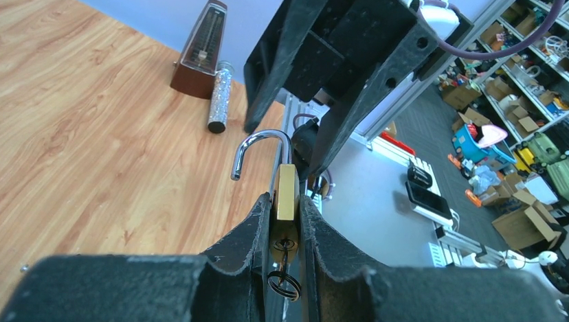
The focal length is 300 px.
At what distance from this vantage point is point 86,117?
1.726 ft

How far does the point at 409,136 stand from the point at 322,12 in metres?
3.21

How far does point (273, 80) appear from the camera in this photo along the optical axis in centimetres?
18.0

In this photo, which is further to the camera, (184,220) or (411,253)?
(411,253)

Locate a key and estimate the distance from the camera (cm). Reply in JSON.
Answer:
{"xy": [279, 256], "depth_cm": 12.4}

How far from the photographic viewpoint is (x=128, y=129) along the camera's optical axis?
21.74 inches

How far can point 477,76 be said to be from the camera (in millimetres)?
4392

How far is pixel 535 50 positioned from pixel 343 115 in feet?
17.00

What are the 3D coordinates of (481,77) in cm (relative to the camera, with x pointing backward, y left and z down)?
(-428.5, -288.4, -121.9)

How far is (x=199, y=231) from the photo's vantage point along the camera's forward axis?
1.623 ft

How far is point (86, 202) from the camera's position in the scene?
439 mm

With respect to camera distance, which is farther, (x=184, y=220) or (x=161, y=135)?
(x=161, y=135)

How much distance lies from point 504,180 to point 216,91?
11.720ft

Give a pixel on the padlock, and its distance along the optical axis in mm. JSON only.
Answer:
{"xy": [287, 192], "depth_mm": 126}

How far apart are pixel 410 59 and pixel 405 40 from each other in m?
0.01

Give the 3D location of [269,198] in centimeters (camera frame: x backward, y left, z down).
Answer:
(-13.1, 0.7, 1.7)

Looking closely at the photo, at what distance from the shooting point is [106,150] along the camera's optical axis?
507mm

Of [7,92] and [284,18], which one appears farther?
[7,92]

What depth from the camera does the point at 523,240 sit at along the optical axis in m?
2.64
